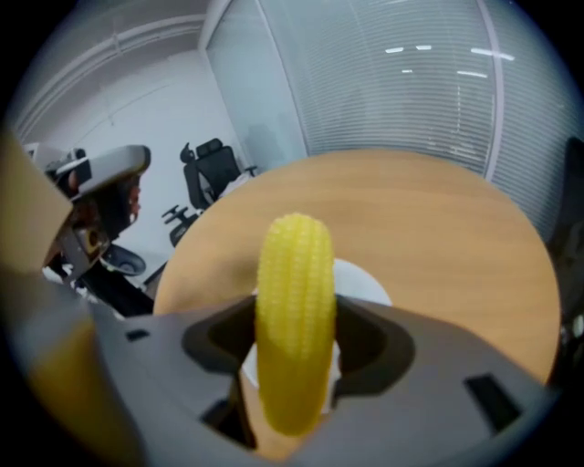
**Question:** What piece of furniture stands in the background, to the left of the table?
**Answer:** A black office chair

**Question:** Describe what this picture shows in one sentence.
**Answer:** A gripper holds a yellow ear of corn above a wooden table with a round white plate on it, in a room with office chairs and glass walls with blinds.

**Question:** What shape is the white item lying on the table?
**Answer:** Round

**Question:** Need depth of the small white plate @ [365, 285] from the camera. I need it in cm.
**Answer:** 12.7 centimetres.

